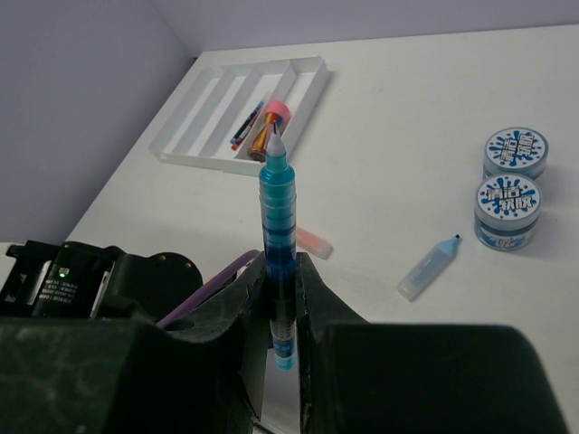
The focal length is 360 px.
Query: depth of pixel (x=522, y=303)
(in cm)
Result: approximately 38.2 centimeters
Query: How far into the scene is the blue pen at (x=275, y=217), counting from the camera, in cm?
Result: approximately 9.7 centimeters
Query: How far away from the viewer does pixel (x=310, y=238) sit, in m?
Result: approximately 0.519 meters
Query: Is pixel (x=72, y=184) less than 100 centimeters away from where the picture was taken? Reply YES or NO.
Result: YES
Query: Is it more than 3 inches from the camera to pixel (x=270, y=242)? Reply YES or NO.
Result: YES
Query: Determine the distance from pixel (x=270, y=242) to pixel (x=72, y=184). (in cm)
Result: approximately 86.9 centimeters
